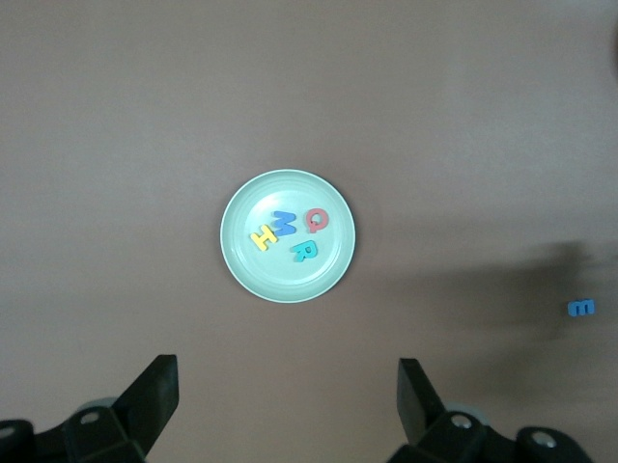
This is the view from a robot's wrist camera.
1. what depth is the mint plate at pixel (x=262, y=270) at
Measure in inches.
Estimated at 22.7 in.
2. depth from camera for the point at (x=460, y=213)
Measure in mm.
Around 576 mm.
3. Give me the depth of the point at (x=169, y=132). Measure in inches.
Around 22.1 in.
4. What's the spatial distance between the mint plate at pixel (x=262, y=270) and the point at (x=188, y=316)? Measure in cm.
Approximately 14.2 cm.
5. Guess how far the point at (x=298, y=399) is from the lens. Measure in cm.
60.9 cm.
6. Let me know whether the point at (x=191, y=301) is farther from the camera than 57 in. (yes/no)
No
